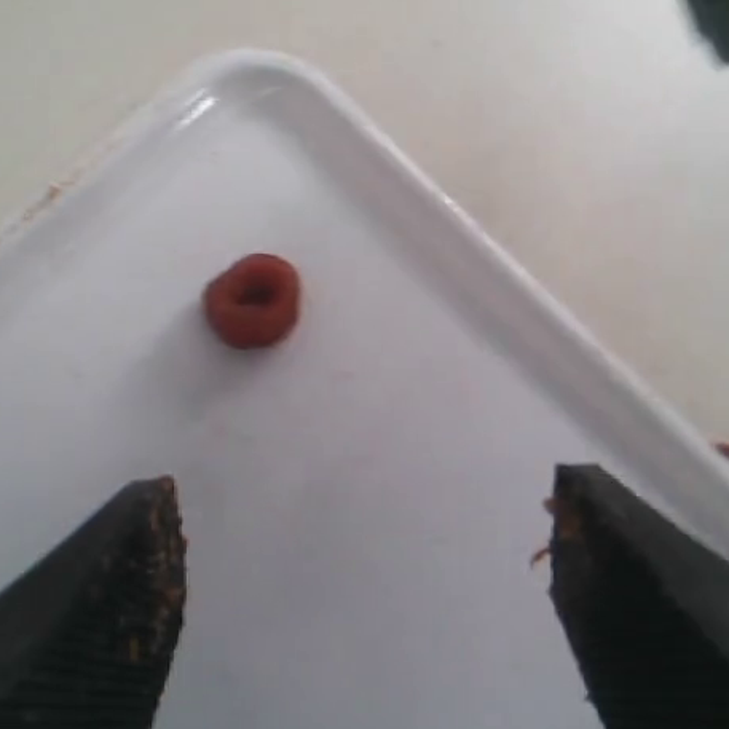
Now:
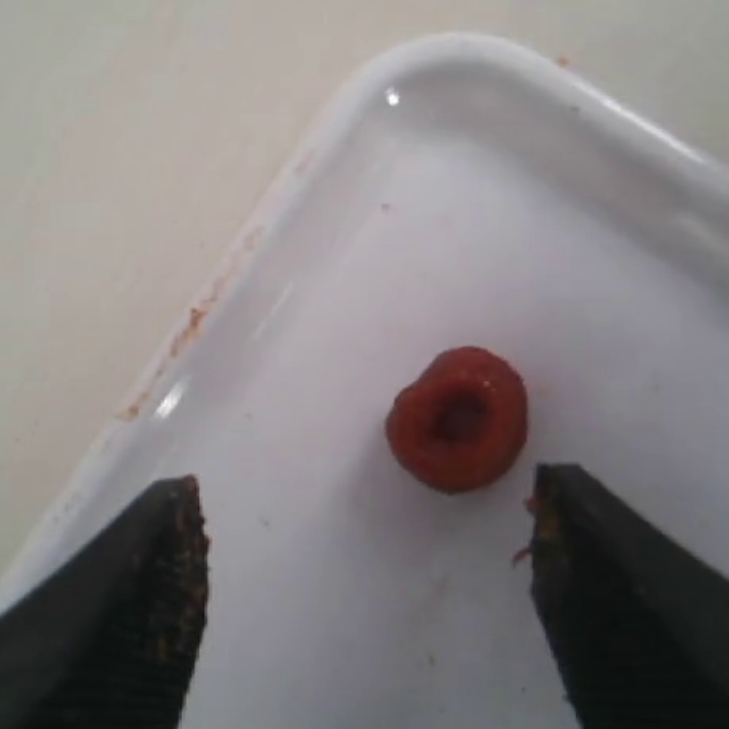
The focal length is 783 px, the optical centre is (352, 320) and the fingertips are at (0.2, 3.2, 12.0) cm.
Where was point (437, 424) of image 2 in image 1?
[242, 293]
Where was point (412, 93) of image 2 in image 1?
[245, 83]
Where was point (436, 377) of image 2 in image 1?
[246, 265]
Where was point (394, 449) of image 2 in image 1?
[207, 309]
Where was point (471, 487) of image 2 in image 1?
[260, 343]
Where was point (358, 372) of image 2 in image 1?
[175, 265]
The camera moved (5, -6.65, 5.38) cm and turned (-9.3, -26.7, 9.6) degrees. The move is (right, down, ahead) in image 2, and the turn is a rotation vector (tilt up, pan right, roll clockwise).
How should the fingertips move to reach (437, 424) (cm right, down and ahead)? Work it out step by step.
Match in image 1: (242, 293)
Lens distortion: small
Corrected for the turn = (242, 293) rotated by (9.3, 26.7, -9.6) degrees = (603, 146)
Shift in y = 146 - 424 = -278 px
Pixels from centre = 146 - 320 = -174 px
Depth = (focal length · move down - pixels from centre · move ahead) / shift = (783 · (-6.65) - (-174) · 5.38) / (-278) = (-5206.95 - (-936.12)) / (-278) = -4270.83 / (-278) = 15.4 cm
Right of the camera = (x - centre x) · depth / focal length = (437 - 352) · 15.4 / 783 = 1.7 cm
Down from the camera = (y - centre y) · depth / focal length = (424 - 320) · 15.4 / 783 = 2.0 cm
Offset = (right, down, depth) - fingertips = (1.7, 2.0, 15.4) - (0.2, 3.2, 12.0) = (1.5, -1.2, 3.4) cm
Between the fingers? no
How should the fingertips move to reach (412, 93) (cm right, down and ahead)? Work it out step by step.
Match in image 1: (245, 83)
Lens distortion: small
Corrected for the turn = (245, 83) rotated by (9.3, 26.7, -9.6) degrees = (569, -86)
Shift in y = -86 - 93 = -179 px
Pixels from centre = -86 - 320 = -406 px
Depth = (focal length · move down - pixels from centre · move ahead) / shift = (783 · (-6.65) - (-406) · 5.38) / (-179) = (-5206.95 - (-2184.28)) / (-179) = -3022.67 / (-179) = 16.9 cm
Right of the camera = (x - centre x) · depth / focal length = (412 - 352) · 16.9 / 783 = 1.3 cm
Down from the camera = (y - centre y) · depth / focal length = (93 - 320) · 16.9 / 783 = -4.9 cm
Offset = (right, down, depth) - fingertips = (1.3, -4.9, 16.9) - (0.2, 3.2, 12.0) = (1.1, -8.1, 4.9) cm
Between the fingers? no
